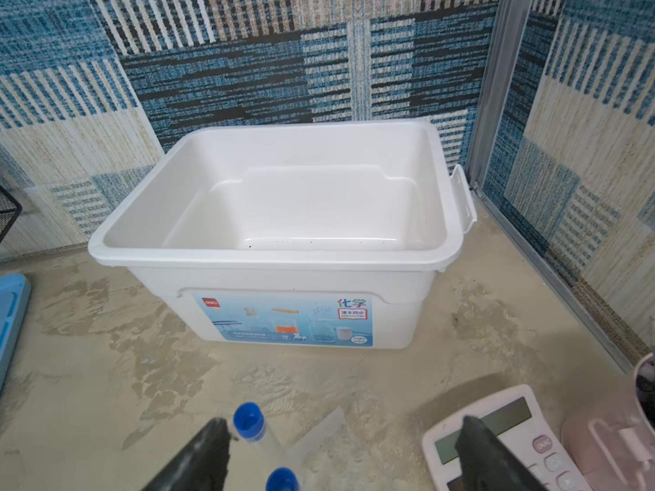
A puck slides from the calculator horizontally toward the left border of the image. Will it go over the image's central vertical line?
yes
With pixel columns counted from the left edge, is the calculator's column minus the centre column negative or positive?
positive
